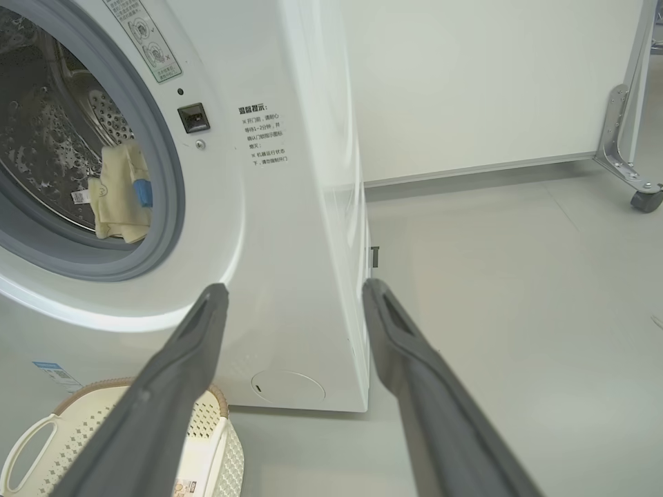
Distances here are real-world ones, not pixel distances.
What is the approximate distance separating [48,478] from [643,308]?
96.2 centimetres

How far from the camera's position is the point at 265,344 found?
16.64 inches

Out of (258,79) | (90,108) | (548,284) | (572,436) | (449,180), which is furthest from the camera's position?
(449,180)

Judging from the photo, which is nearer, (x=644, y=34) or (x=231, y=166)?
(x=231, y=166)

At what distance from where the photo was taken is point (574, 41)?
2.408 feet

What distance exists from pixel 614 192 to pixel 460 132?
392 mm

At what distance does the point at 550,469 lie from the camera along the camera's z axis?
443mm

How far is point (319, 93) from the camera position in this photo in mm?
283

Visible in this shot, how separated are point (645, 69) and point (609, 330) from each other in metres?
0.601

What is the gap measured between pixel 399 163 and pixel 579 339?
543mm

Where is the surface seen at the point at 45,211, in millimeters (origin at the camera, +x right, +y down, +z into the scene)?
(-406, -53, 438)

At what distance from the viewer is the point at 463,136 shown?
2.841 ft

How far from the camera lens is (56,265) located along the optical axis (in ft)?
1.320

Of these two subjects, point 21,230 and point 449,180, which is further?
point 449,180

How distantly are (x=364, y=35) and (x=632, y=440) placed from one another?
81.3cm

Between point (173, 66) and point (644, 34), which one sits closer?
point (173, 66)

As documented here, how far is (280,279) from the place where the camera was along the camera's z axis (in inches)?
13.81

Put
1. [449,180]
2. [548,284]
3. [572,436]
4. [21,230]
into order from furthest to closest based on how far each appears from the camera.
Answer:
[449,180] → [548,284] → [572,436] → [21,230]

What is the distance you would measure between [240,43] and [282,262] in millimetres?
191

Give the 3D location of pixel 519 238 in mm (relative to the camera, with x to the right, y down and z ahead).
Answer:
(416, -23, 796)

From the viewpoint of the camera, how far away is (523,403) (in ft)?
1.692

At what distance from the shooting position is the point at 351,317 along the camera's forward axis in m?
0.401

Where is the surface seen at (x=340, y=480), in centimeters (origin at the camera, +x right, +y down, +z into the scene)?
(1.2, 31.6, 46.3)
